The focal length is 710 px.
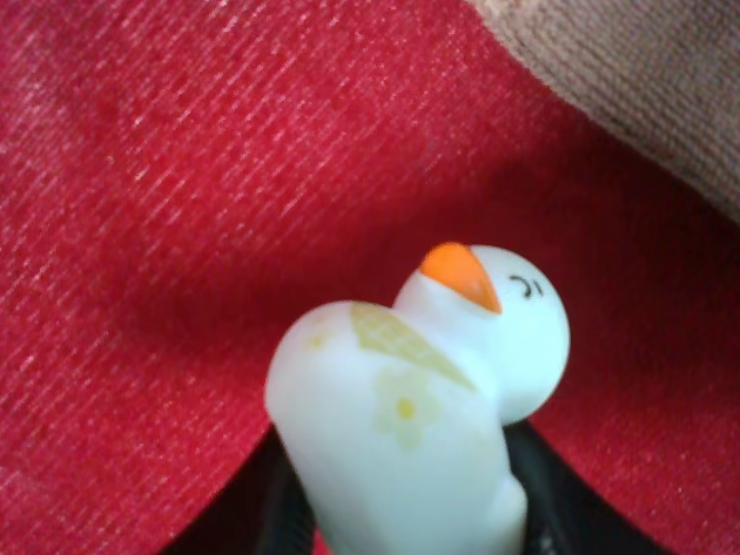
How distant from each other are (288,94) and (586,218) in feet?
0.183

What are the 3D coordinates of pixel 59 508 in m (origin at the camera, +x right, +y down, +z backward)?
(-0.060, 0.045, -0.139)

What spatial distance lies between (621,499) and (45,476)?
117mm

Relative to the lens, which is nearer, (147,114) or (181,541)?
(181,541)

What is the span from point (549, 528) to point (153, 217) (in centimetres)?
7.7

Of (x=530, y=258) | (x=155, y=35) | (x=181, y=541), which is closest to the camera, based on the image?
(x=181, y=541)

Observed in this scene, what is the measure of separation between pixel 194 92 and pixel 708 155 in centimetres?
7.6

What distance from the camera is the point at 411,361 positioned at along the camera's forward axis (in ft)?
0.294

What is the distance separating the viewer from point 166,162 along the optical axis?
114 mm

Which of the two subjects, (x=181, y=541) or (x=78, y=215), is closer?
(x=181, y=541)

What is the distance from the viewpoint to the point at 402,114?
4.54 inches

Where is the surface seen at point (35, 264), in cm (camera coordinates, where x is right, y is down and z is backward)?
(-5.5, -0.2, -11.9)

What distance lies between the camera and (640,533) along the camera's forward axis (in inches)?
3.25

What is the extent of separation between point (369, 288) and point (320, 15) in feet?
0.151

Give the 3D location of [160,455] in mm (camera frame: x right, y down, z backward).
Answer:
(-40, 34, -137)

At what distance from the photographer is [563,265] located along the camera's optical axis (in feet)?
0.424

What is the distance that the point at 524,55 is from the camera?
97mm

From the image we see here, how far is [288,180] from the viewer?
118 millimetres

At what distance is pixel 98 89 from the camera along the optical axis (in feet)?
0.357

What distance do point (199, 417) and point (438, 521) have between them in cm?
6.3

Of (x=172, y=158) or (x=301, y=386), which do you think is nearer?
(x=301, y=386)

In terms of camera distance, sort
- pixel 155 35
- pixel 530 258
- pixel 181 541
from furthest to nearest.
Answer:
pixel 530 258, pixel 155 35, pixel 181 541

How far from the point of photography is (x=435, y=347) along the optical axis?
0.093 m
